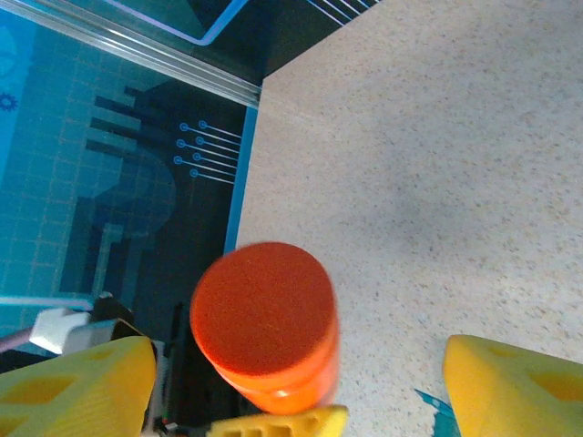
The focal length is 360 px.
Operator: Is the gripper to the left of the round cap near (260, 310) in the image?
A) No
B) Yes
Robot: A
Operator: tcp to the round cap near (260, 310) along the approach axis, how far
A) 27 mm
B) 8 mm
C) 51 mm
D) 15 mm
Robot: A
